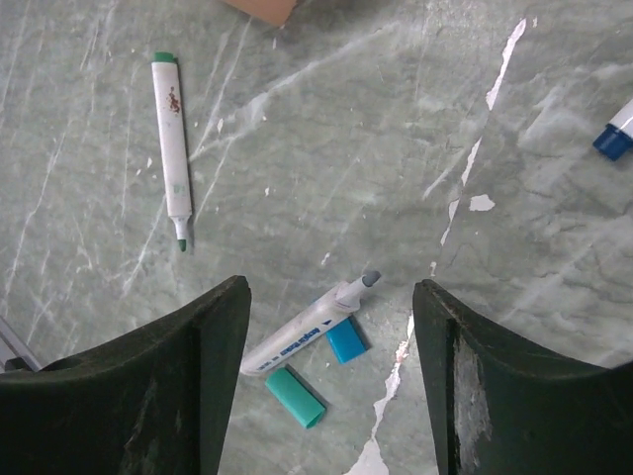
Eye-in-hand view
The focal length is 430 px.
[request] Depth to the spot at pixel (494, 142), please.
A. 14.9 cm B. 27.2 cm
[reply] A.
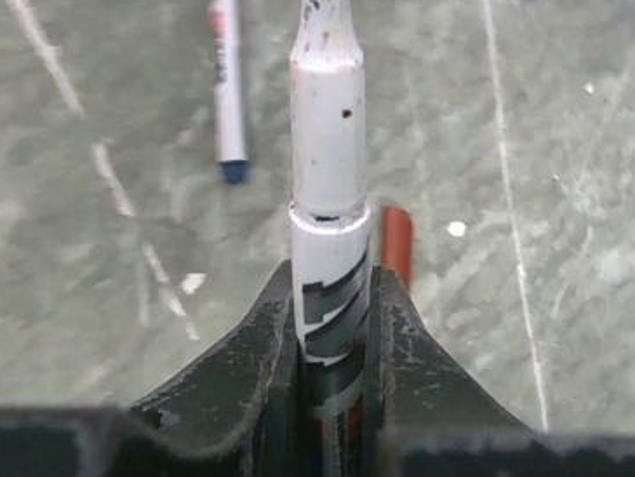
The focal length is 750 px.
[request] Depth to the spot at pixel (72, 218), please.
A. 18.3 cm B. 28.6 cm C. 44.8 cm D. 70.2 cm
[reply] B.
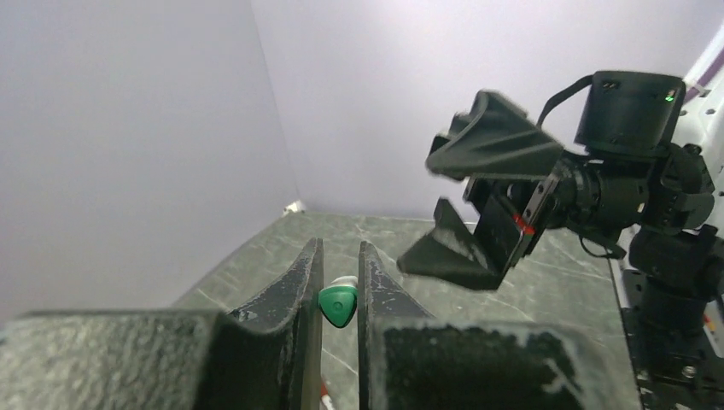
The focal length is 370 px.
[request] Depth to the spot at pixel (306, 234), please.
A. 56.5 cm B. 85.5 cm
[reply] B.
